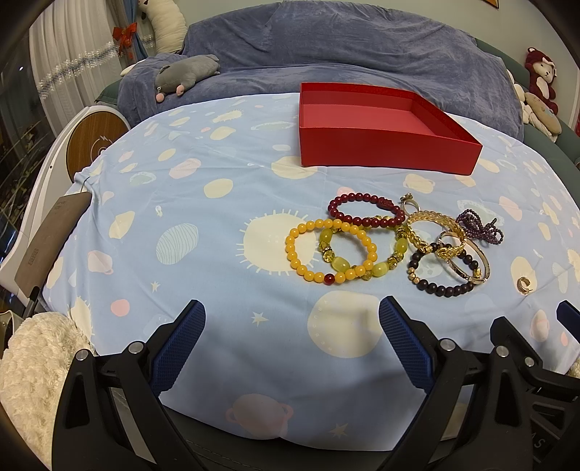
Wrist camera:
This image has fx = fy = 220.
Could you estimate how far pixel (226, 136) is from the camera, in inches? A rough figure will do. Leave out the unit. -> 13
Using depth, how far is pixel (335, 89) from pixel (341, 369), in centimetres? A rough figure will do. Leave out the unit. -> 44
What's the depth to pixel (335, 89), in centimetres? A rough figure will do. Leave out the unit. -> 36
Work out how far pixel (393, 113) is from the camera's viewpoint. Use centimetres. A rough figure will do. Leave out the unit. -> 36
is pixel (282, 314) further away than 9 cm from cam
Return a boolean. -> true
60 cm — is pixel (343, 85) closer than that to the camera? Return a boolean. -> true
